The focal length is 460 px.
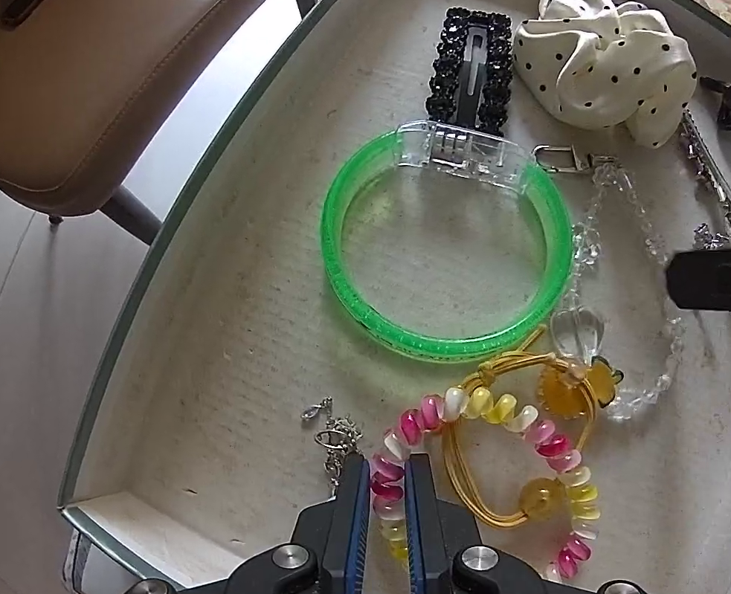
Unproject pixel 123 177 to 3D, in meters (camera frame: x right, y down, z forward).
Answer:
(-0.217, -0.112, 0.363)

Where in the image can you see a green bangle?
(448, 247)

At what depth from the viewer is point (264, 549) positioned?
0.125m

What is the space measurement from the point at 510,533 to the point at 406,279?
0.085 meters

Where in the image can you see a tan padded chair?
(35, 36)

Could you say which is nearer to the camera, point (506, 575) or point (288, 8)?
point (506, 575)

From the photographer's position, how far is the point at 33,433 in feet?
2.311

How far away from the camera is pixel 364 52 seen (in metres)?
0.167

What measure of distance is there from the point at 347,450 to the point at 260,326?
0.154ft

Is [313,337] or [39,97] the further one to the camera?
[39,97]

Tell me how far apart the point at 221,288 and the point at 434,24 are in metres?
0.139

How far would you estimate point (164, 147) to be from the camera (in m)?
0.821

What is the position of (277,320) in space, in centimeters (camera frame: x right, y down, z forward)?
(-2.7, 0.7, 14.2)

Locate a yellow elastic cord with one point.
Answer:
(480, 475)

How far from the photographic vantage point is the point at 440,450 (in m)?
0.127

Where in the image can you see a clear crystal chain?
(615,258)

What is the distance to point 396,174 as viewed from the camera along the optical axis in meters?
0.152

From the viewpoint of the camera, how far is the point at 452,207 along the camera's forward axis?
0.148 meters

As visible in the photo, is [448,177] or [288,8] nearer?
[448,177]

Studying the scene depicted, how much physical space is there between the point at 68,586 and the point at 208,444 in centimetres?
9.7

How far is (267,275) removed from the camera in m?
0.146
